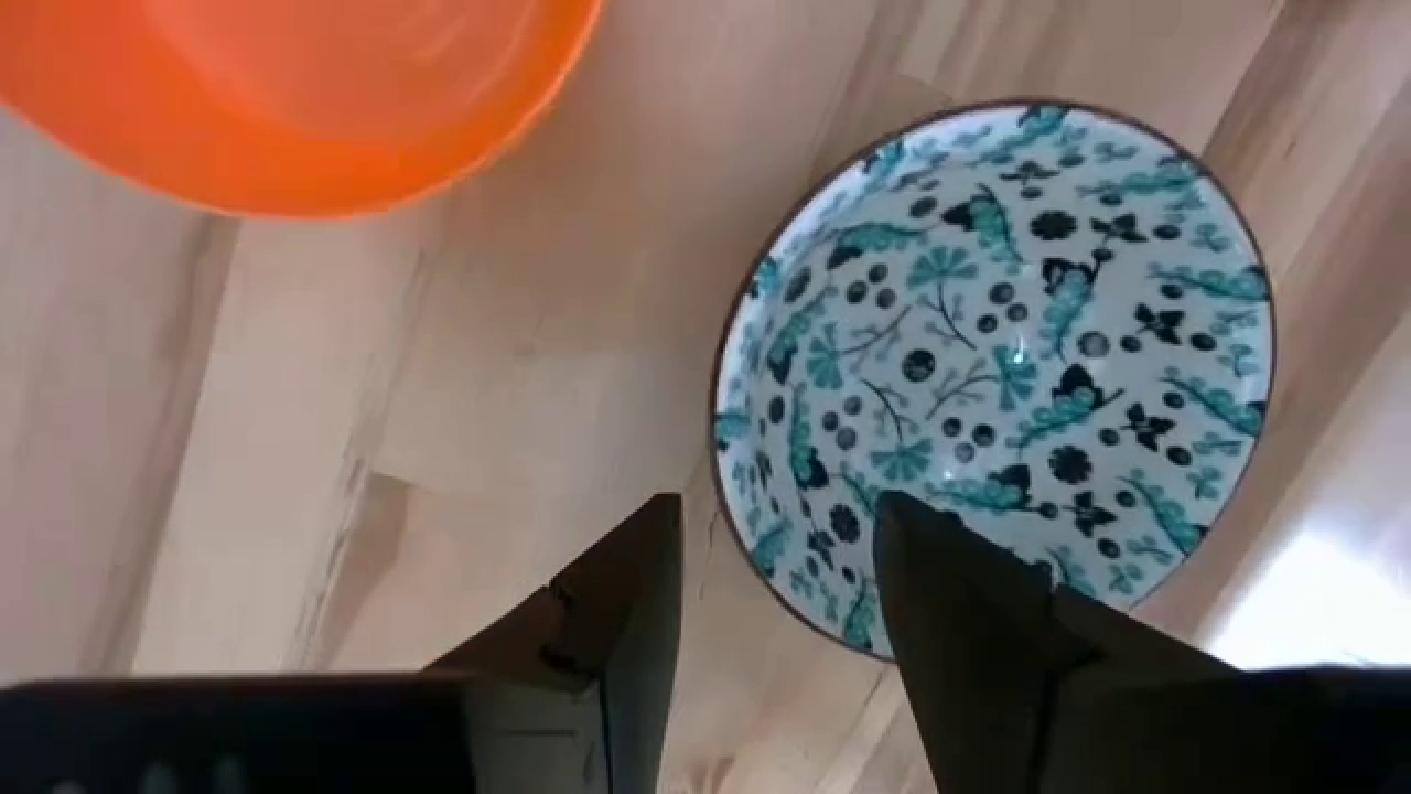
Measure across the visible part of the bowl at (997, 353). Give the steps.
Real size: about 11.9 cm
Edges: (712, 425), (1272, 311)
Apparent size = sqrt((1272 - 712)^2 + (425 - 311)^2) = 571 px
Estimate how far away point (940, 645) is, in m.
0.081
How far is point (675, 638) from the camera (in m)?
0.094
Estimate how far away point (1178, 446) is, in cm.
16.8
